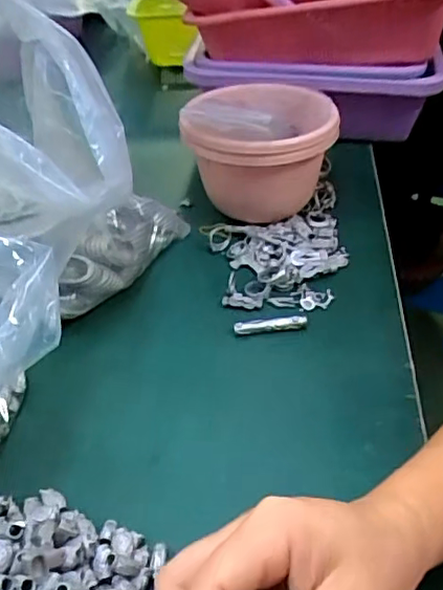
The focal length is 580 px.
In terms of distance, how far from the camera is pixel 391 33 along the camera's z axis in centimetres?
59.4

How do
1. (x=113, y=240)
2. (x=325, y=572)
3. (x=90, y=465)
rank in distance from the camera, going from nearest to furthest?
1. (x=325, y=572)
2. (x=90, y=465)
3. (x=113, y=240)

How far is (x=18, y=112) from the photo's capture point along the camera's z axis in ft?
1.684

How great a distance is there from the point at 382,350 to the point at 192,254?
20.5 centimetres

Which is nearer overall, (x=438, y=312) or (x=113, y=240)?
(x=113, y=240)

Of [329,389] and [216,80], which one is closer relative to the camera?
[329,389]

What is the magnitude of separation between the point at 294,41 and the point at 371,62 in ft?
0.275

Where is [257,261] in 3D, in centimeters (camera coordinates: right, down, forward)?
(3.3, -3.0, 54.1)

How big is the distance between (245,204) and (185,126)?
4.20 inches

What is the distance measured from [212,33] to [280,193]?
0.190 meters

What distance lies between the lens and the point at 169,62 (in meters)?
0.838

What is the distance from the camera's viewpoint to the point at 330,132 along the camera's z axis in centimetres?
51.5

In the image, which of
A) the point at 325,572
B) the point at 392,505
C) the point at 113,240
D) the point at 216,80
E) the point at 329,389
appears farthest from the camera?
the point at 216,80

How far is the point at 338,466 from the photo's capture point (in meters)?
0.401

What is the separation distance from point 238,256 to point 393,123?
26.2cm

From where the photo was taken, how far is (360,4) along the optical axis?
555 mm

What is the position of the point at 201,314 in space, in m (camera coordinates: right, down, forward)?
(-0.017, 0.018, 0.508)

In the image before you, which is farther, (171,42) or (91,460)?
(171,42)

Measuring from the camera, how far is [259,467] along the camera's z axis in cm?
40.6

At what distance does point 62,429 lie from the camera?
41.6cm

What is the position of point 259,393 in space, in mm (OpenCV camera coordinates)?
(29, 76, 444)

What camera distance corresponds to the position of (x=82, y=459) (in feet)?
1.307

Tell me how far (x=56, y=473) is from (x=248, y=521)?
204mm
